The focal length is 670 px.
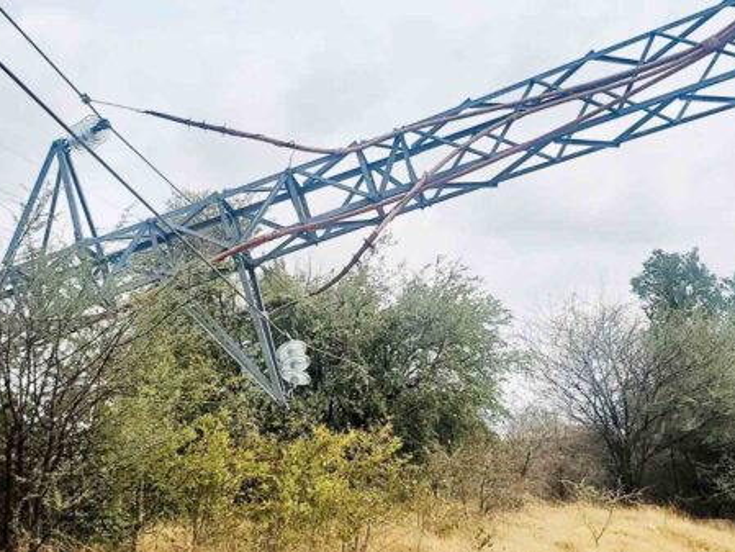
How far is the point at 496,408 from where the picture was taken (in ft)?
57.7

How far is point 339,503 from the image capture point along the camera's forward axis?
7.76 meters

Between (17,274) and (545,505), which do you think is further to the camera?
(545,505)

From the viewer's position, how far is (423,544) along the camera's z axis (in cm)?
999

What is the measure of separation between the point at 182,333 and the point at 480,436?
11.6 meters

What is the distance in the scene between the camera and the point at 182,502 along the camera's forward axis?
24.0ft

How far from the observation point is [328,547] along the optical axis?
8150 mm

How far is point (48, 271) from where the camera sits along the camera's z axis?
17.8 ft

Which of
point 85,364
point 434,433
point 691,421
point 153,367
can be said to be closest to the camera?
point 85,364

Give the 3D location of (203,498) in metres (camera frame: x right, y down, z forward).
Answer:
(-1.81, 2.47, 7.36)

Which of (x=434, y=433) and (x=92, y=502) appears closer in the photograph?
(x=92, y=502)

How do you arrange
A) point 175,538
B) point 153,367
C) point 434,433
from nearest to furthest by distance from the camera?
1. point 153,367
2. point 175,538
3. point 434,433

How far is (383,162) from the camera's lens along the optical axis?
757 cm

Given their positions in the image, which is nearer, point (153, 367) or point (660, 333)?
point (153, 367)

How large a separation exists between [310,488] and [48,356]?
141 inches

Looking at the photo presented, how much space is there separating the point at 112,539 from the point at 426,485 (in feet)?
25.6

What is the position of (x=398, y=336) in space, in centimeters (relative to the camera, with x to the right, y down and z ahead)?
(77, 153, 1700)

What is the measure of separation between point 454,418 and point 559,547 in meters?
5.83

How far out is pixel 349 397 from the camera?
1637 cm

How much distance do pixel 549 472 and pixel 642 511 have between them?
3.29m

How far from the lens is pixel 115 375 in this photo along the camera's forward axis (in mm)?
5545

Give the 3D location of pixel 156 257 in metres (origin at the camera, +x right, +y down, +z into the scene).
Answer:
(-2.63, -0.22, 8.26)

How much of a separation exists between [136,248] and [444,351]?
999 centimetres
